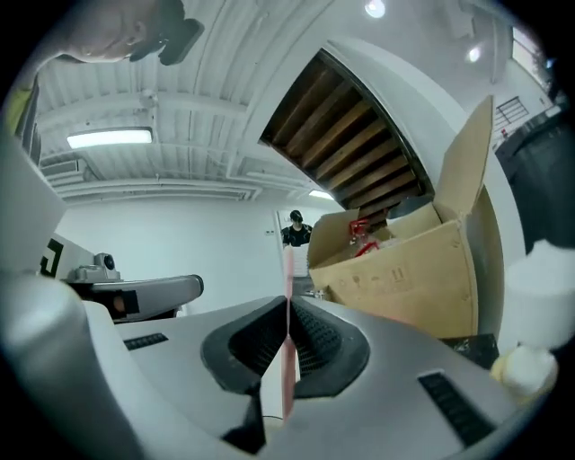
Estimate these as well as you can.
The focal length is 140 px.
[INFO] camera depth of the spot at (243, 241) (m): 2.49
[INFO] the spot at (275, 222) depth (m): 3.01
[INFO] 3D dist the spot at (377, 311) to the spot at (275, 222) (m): 2.78
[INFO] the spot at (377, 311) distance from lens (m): 0.31
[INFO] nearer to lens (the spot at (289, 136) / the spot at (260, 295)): spot at (289, 136)
